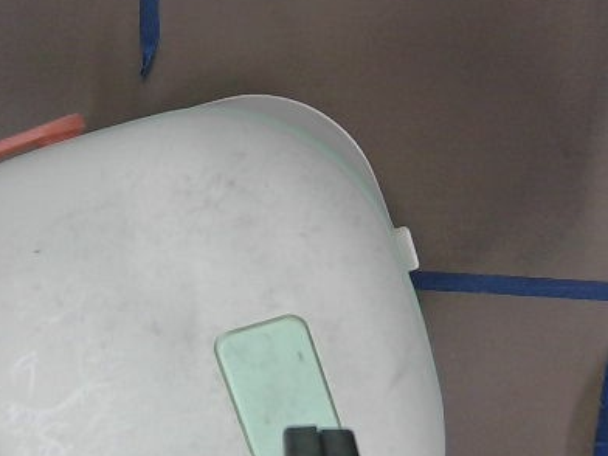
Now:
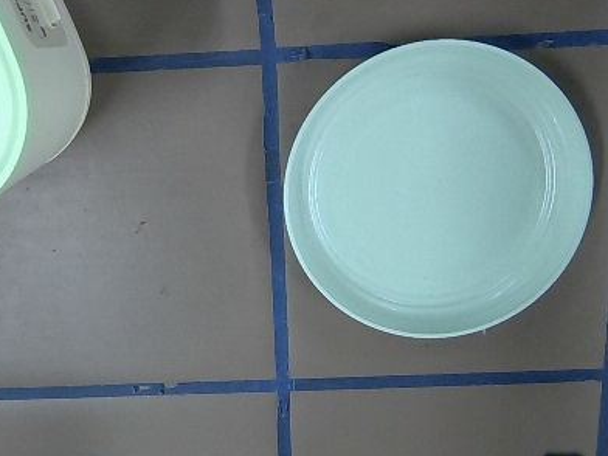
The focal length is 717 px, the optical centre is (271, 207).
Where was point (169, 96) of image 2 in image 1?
[486, 326]
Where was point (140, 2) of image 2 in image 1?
[469, 209]
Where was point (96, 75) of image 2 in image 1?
hidden
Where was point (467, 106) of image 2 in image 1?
out of view
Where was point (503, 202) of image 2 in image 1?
out of view
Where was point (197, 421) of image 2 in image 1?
out of view
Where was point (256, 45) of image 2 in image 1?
out of view
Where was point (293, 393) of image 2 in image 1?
out of view
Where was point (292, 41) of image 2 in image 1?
out of view
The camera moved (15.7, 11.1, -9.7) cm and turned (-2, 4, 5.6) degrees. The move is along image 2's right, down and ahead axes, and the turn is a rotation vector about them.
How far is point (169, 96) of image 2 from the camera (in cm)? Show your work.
Match in image 1: (486, 326)
Lens distortion: small
Without the rotation = (486, 326) rotated by (2, -4, -5.6) degrees = (441, 280)
Parallax in x = 441 − 169 = 272 px
Pixels from centre = 441 − 271 = 170 px
Depth = (focal length × move right − pixels from centre × move ahead) / parallax = (717 × 15.7 − 170 × (-9.7)) / 272 = (11256.9 − (-1649)) / 272 = 12905.9 / 272 = 47.4 cm
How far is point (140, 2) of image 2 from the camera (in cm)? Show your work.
Match in image 1: (469, 209)
Lens distortion: small
Without the rotation = (469, 209) rotated by (2, -4, -5.6) degrees = (414, 168)
Parallax in x = 414 − 140 = 274 px
Pixels from centre = 414 − 271 = 143 px
Depth = (focal length × move right − pixels from centre × move ahead) / parallax = (717 × 15.7 − 143 × (-9.7)) / 274 = (11256.9 − (-1387.1)) / 274 = 12644 / 274 = 46.1 cm
